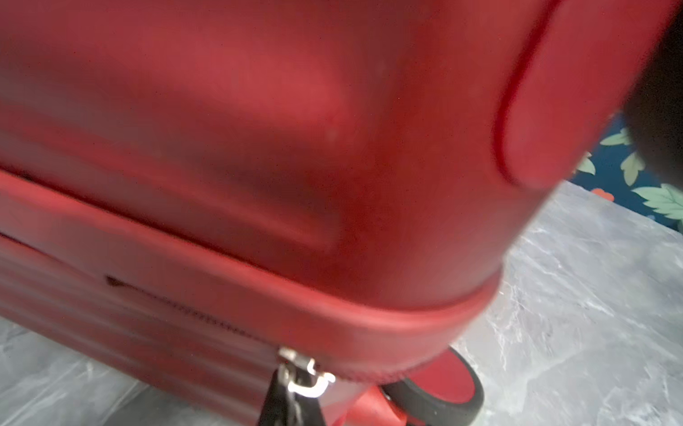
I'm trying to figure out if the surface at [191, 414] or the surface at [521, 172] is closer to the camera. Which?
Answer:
the surface at [521, 172]
